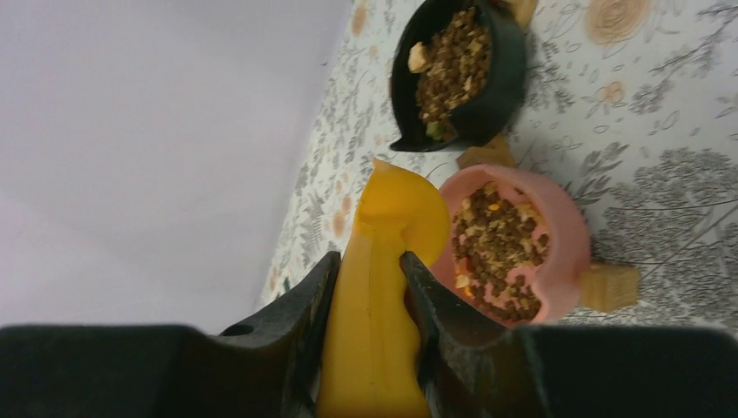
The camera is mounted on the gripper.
Okay, how far behind the spot at pixel [508, 213] does the spot at pixel [224, 233] sit? Use inches. A rough figure will do. Leave out the unit. 20
Is it the case that the spot at pixel [479, 127] is closer to the camera than the spot at pixel [183, 67]? Yes or no? Yes.
Which one is closer up, the spot at pixel [298, 342] or the spot at pixel [218, 198]? spot at pixel [298, 342]
depth from camera for the spot at pixel [409, 43]
Use inches. A rough figure will do. Leave out the unit. 14
